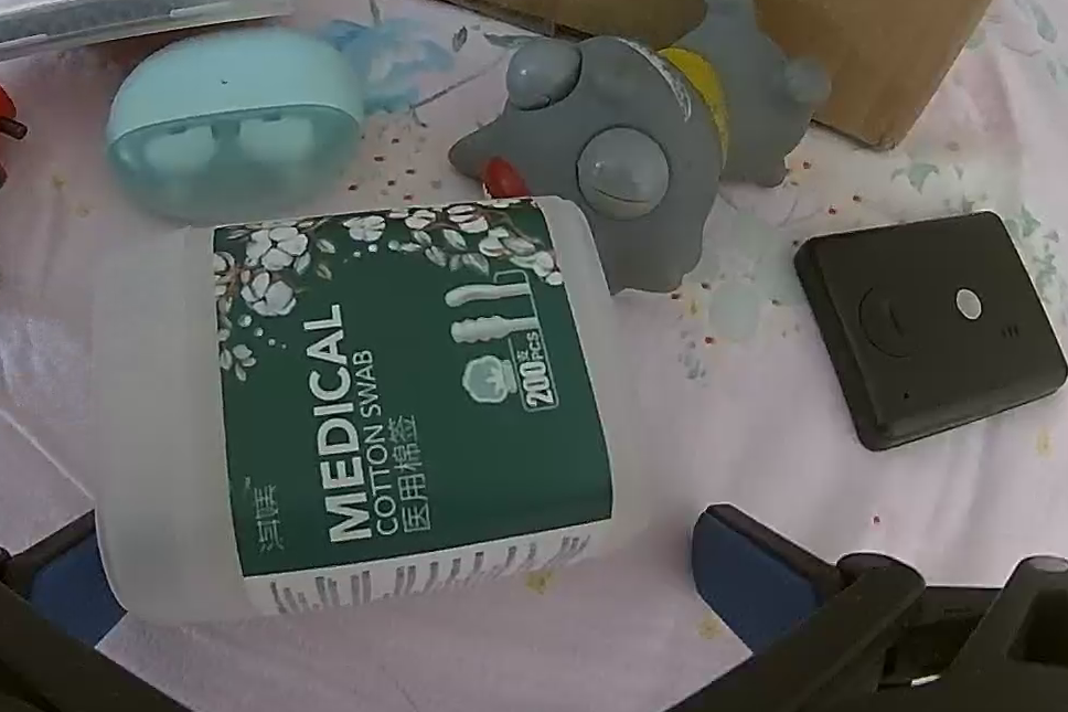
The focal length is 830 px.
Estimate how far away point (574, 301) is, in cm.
12.7
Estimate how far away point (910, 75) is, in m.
0.16
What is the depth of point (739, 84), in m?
0.16
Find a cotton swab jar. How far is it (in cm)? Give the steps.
Position in the image: (358, 411)
Endpoints: (98, 436), (622, 380)
Span in the image = sqrt((622 - 98)^2 + (436 - 380)^2) = 527 px
Real span: about 7.9 cm
Distance from the camera = focal length * real span / span in the image = 830 * 7.9 / 527 = 12.4 cm
